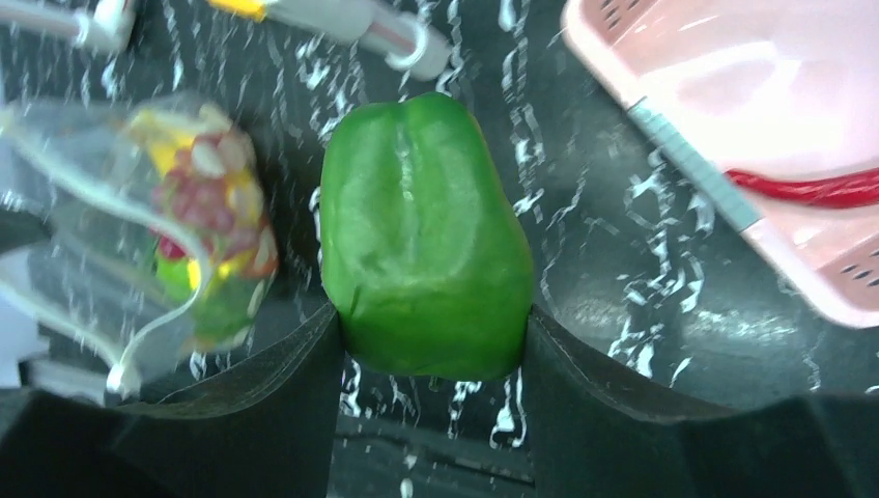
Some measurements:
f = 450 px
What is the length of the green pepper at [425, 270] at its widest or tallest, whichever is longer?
8.4 cm
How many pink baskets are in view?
There is one pink basket.
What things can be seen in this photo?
A green bell pepper, a red chili pepper, a pink basket, a clear bag with fruit pictures, white and grey tube-like parts, and dark gripper fingers.
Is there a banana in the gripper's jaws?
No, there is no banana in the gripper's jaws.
